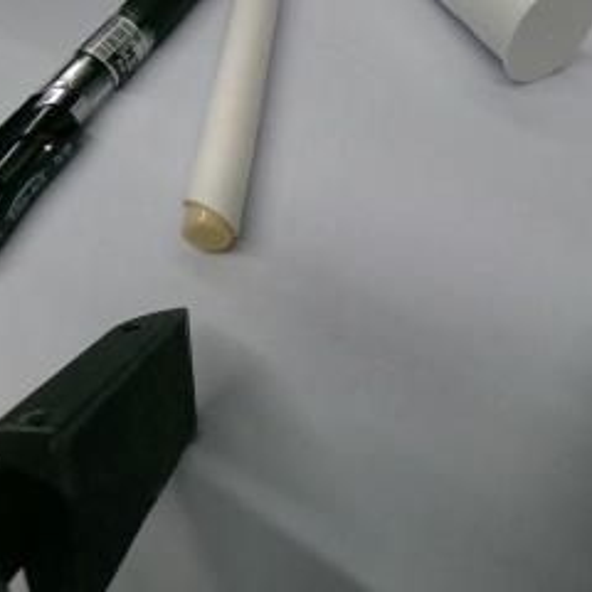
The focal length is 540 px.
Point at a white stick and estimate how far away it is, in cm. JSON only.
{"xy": [235, 122], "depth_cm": 12.2}
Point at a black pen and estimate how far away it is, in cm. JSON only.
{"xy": [1, 186], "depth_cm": 11.6}
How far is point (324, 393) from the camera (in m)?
0.103
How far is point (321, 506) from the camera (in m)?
0.093
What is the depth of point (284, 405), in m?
0.102
